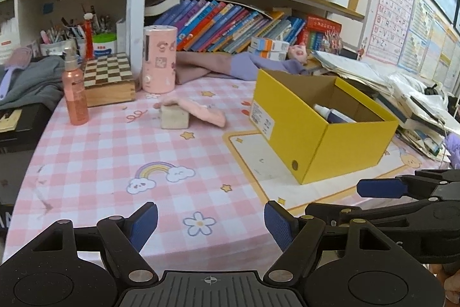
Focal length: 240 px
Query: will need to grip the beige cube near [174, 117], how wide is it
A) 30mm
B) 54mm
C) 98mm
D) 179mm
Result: B)
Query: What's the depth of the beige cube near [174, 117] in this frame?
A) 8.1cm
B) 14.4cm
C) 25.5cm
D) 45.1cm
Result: D)
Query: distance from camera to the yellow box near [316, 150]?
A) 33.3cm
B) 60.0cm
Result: A)
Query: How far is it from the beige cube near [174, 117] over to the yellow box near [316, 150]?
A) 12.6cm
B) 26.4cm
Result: B)
